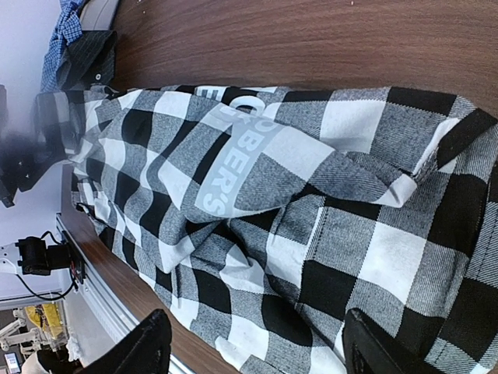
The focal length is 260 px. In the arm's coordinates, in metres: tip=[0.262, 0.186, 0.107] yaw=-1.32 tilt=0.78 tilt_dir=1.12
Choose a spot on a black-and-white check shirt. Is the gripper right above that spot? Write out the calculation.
Black-and-white check shirt: pixel (381, 164)
Going straight down, the gripper lands at: (336, 273)
Gap right in the image ≈ 0.035 m
Gap up in the image ≈ 0.065 m
Image right, in the arm's axes = (cos(yaw), sin(yaw)) = (cos(-1.32), sin(-1.32)) = (0.248, -0.969)
Image up, in the arm's axes = (-sin(yaw), cos(yaw)) = (0.969, 0.248)
Move = gap right × image right + gap up × image up = 0.035 × (0.248, -0.969) + 0.065 × (0.969, 0.248) = (0.072, -0.018) m
New position = tip + move = (0.262, 0.186) + (0.072, -0.018) = (0.334, 0.168) m
Length of the move = √(0.072² + (-0.018)²) = 0.074 m
Lined up (within 0.02 m)? 0.074 ≥ 0.02, so no
